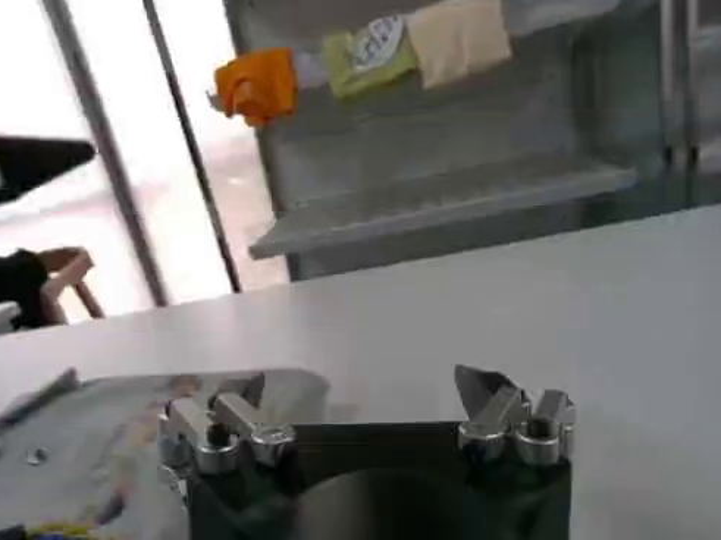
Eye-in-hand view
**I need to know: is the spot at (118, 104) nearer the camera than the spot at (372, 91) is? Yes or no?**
no

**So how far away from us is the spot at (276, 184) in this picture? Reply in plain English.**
1.54 m.

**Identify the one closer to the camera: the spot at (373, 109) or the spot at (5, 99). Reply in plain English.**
Closer: the spot at (373, 109)

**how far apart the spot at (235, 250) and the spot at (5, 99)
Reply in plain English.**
Estimated: 1.07 m.

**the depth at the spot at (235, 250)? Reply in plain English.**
Estimated at 1.88 m.

